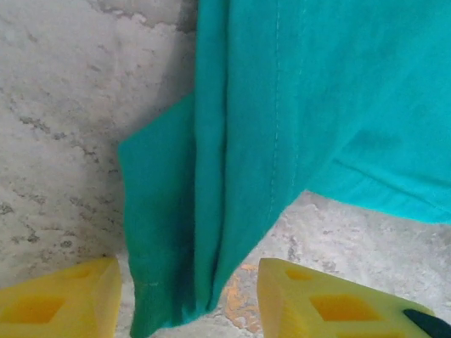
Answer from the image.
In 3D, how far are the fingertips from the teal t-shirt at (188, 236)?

11 millimeters

